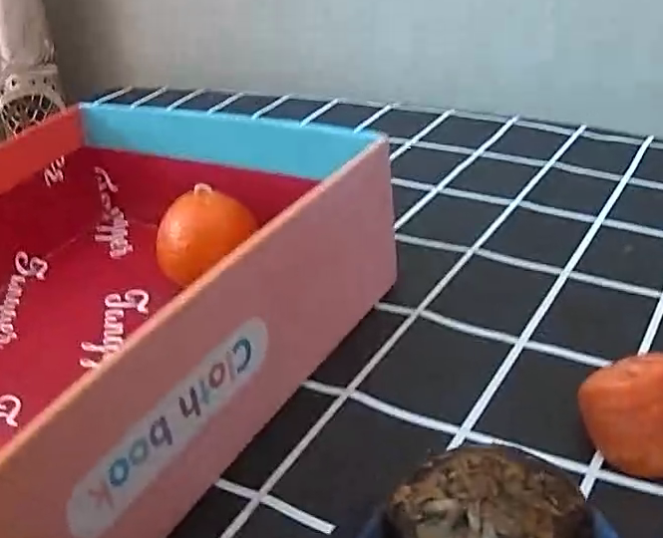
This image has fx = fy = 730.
> Is the distance from the camera to the small orange mandarin at (203, 236) greater than the distance to the shallow red-lined cardboard box at (188, 423)? Return JSON.
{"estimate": true}
> Is the distance from the camera to the surface at (653, 181) greater than the distance to the surface at (107, 53)? Return JSON.
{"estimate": false}
> Is the distance from the camera to the surface at (595, 431) greater than the distance to the surface at (566, 361)? Return JSON.
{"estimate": false}
